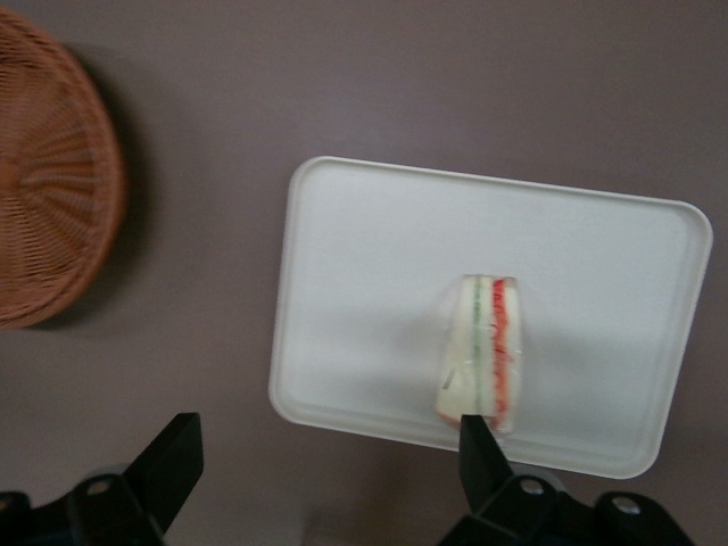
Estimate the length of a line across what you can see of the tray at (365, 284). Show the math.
True size ≈ 38.6 cm
Edge pixels: (279, 291), (685, 345)
Size in pixels = √((685 − 279)² + (345 − 291)²) = 410 px
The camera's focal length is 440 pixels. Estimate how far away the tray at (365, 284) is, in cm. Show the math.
Distance from the camera = focal length × true size / size in pixels = 440 × 38.6 / 410 = 41.4 cm
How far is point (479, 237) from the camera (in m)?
0.412
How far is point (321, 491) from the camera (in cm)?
46.7
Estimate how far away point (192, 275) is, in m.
0.448
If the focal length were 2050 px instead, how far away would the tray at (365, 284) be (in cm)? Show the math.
Distance from the camera = focal length × true size / size in pixels = 2050 × 38.6 / 410 = 193.0 cm
